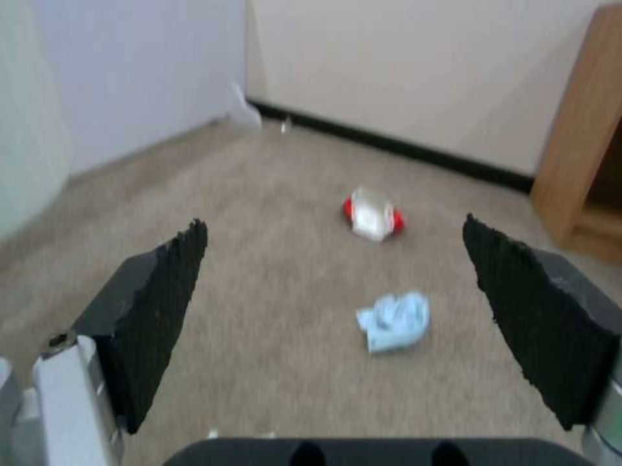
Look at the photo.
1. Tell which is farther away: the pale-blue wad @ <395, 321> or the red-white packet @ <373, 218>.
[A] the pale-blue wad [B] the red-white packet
[B]
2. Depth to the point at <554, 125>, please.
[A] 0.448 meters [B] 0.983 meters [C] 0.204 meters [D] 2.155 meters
[B]
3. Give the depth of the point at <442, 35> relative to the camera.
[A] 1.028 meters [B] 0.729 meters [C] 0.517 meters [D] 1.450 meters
[A]
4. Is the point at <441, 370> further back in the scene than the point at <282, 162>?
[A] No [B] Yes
[A]
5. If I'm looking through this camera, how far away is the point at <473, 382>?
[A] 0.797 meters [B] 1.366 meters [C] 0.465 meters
[C]
